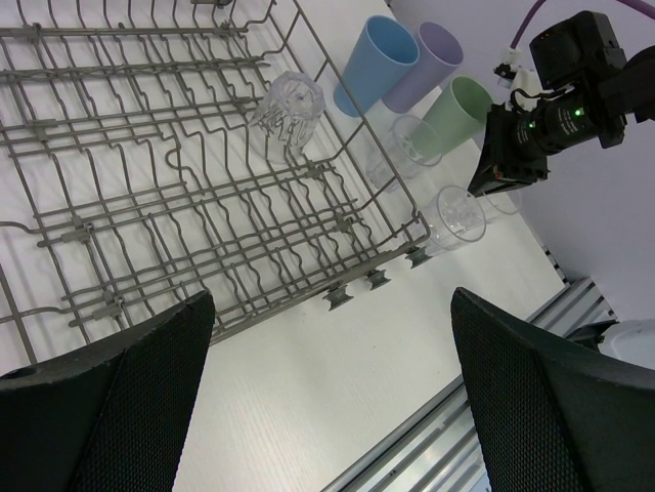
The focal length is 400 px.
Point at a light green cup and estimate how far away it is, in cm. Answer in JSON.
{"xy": [457, 115], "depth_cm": 56.1}
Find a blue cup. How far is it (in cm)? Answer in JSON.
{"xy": [387, 67], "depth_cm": 53.3}
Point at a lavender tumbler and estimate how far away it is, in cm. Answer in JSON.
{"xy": [442, 55], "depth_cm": 63.4}
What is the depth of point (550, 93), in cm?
44.9
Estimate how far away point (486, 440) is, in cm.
11.2
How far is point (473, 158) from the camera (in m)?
0.738
